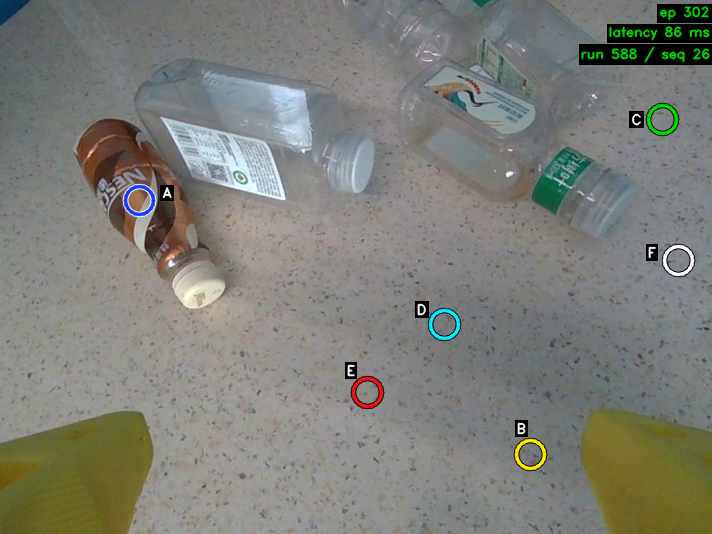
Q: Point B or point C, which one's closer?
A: Closer: point B
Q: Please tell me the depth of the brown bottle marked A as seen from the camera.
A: About 29.6 centimeters.
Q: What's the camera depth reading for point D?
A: I'd say 27.6 centimeters.
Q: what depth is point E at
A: Looks like 26.2 centimeters.
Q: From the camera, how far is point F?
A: 27.4 centimeters.
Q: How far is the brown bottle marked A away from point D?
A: My estimate is 22.1 centimeters.
